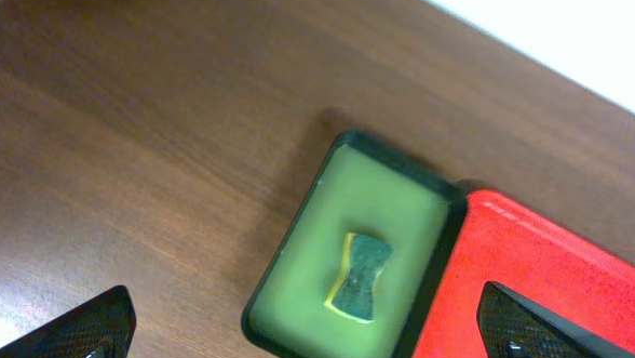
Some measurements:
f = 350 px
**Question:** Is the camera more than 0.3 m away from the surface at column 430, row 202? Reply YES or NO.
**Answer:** YES

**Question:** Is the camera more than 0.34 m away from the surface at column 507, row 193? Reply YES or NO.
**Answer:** YES

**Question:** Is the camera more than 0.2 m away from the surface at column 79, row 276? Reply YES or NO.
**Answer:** YES

